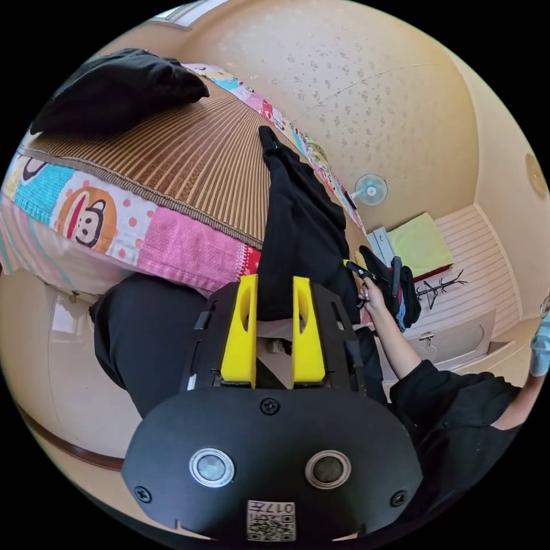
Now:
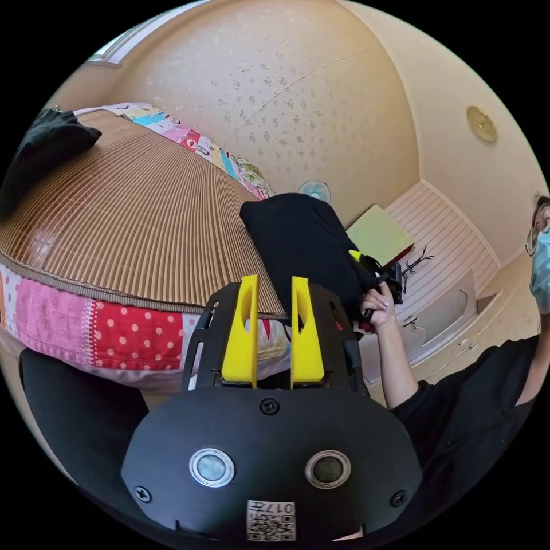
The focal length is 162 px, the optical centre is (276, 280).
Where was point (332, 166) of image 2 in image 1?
[394, 165]
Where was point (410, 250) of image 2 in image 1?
[447, 269]
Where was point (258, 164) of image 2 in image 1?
[323, 146]
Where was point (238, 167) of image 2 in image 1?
[305, 145]
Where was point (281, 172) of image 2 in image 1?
[344, 159]
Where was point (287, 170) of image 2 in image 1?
[351, 158]
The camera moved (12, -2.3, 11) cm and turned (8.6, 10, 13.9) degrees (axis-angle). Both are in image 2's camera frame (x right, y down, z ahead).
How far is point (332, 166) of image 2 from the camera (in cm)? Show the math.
In image 1: (394, 165)
Lens distortion: too large to triangulate
Estimated depth ≈ 170.1 cm
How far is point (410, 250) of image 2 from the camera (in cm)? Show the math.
In image 1: (447, 269)
Lens distortion: too large to triangulate
Estimated depth ≈ 205.0 cm
